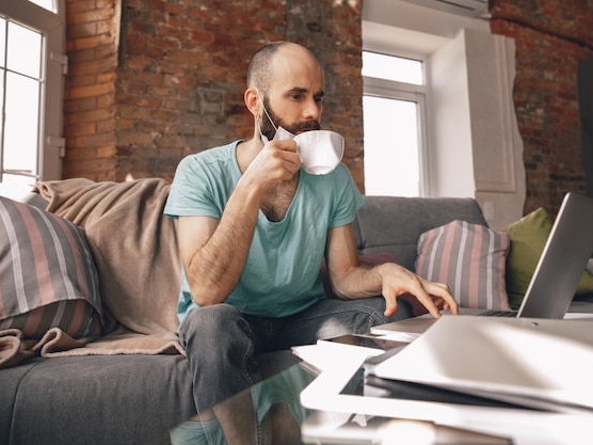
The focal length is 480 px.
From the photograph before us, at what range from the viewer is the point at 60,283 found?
3.86 feet

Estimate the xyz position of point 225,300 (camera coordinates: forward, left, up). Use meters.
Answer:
(1.26, 0.18, -0.20)

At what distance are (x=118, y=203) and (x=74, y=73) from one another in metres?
1.98

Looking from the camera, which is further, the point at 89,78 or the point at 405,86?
the point at 405,86

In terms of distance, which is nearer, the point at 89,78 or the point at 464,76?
the point at 89,78

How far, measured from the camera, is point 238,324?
922 millimetres

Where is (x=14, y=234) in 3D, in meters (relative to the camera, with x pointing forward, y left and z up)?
(1.18, 0.68, -0.03)

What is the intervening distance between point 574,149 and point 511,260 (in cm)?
289

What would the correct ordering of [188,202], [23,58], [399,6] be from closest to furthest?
[188,202] < [23,58] < [399,6]

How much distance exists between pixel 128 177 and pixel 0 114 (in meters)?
0.79

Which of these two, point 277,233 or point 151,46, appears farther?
point 151,46

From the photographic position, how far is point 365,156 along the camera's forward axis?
3.90 meters

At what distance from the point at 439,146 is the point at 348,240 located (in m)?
2.99

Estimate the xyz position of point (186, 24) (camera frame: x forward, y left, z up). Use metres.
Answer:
(3.12, 0.71, 1.28)

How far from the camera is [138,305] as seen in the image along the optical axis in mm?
1425

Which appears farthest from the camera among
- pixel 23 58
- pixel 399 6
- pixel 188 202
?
pixel 399 6

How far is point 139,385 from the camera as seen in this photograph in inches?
38.9

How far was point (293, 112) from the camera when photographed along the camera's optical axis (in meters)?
1.29

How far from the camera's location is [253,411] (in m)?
0.49

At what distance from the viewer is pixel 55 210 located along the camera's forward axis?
4.99 ft

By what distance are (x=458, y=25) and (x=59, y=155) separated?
3172 mm

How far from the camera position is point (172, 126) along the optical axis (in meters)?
3.05

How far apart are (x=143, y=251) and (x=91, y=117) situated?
6.20 ft
